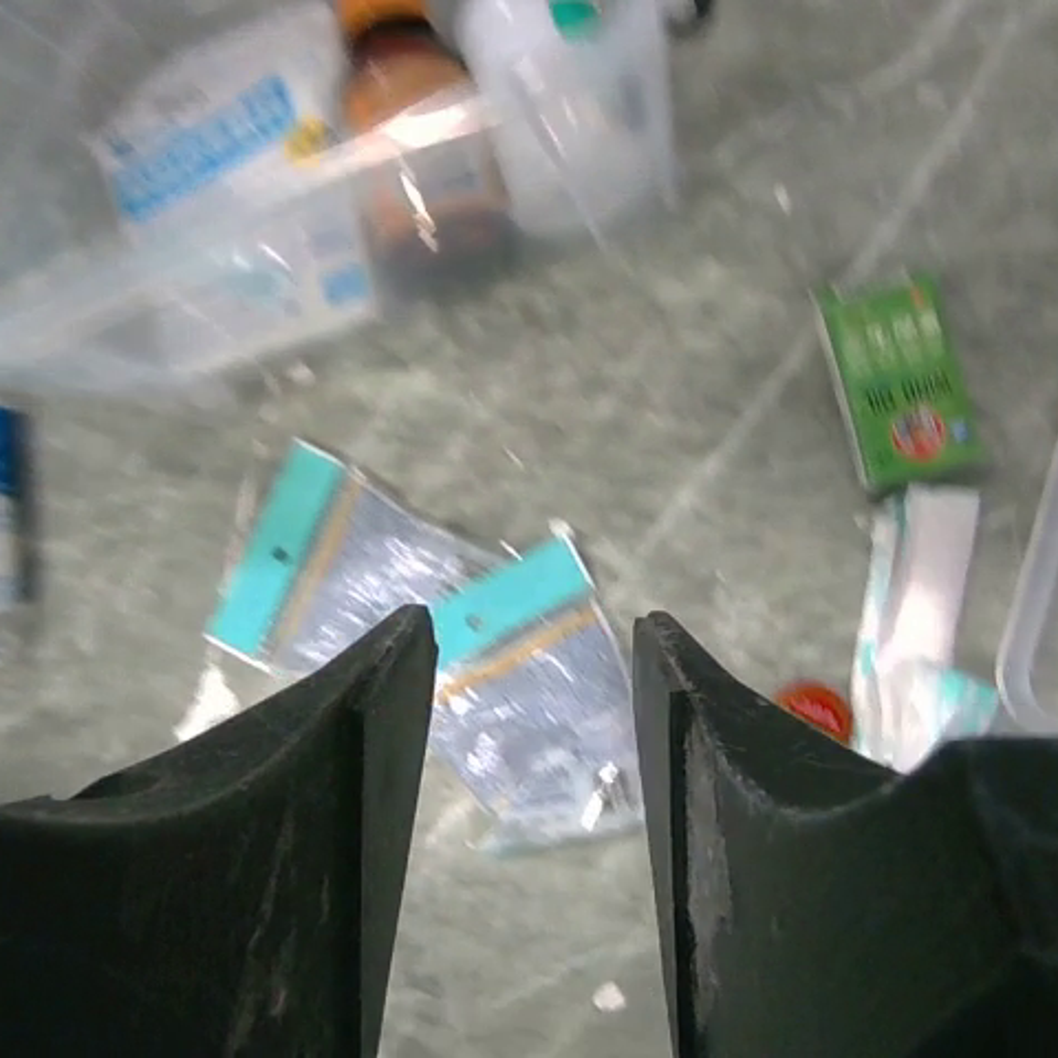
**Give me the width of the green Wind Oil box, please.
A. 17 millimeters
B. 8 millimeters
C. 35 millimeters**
C.

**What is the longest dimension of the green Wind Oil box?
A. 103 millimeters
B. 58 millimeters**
B.

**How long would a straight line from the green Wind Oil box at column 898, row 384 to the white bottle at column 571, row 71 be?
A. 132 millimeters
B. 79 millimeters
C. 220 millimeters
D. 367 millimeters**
A.

